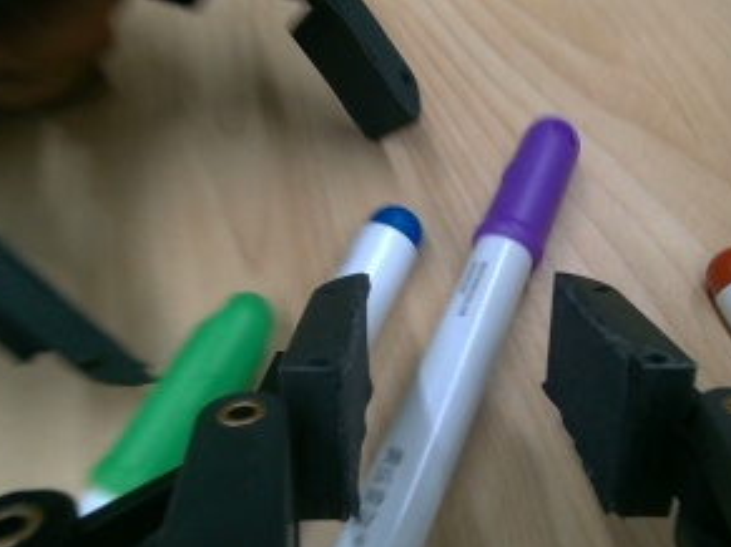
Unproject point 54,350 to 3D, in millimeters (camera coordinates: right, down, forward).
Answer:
(-57, 14, 106)

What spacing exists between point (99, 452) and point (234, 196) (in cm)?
7.2

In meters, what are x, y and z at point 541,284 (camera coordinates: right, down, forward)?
(0.044, 0.003, 0.134)

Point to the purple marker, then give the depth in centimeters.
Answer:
[523,191], 13.1 centimeters

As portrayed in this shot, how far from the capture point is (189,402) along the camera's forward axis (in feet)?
0.354

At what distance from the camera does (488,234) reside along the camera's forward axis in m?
0.126

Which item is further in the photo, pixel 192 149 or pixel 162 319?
pixel 192 149

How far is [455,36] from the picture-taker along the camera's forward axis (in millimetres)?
189

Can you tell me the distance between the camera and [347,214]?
0.150 metres

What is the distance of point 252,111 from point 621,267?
0.389 feet

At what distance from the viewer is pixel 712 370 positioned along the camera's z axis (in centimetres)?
11.8

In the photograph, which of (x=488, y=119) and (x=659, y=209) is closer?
(x=659, y=209)

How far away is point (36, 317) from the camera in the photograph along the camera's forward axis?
0.105m

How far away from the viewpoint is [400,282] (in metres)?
0.127

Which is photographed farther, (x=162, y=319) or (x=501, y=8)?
(x=501, y=8)

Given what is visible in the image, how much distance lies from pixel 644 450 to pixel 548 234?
0.236ft

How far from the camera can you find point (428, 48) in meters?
0.186

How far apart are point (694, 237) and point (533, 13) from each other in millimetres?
104

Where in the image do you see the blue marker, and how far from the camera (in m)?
[385, 234], 0.127 m
